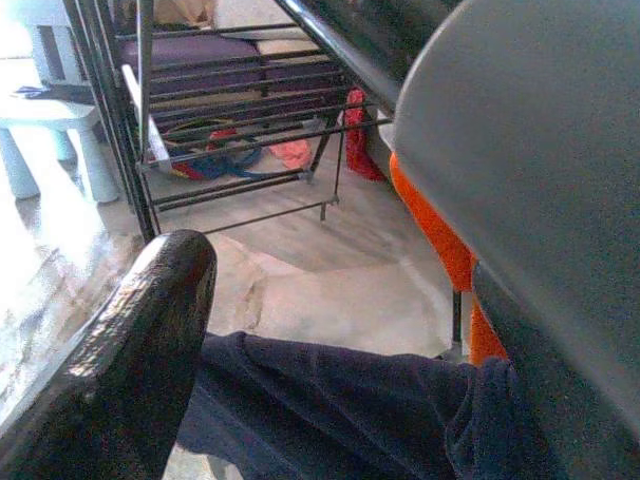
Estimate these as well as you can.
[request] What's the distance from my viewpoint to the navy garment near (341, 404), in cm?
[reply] 14.7 centimetres.
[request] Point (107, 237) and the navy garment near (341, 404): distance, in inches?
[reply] 46.2 inches.
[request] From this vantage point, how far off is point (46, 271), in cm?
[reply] 106.3 centimetres.
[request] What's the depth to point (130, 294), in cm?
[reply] 7.1 centimetres.
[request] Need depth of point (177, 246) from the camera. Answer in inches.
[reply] 3.5 inches.
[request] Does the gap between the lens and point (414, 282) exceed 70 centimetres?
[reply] Yes.
